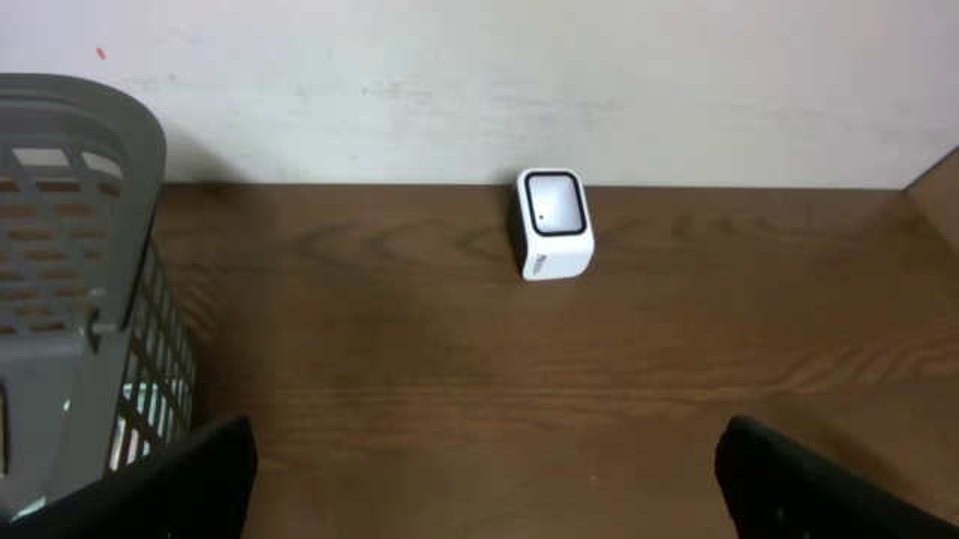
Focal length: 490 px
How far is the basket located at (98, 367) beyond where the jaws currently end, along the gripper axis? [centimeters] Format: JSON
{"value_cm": 9.3}
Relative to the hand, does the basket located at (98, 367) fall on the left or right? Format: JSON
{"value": "left"}
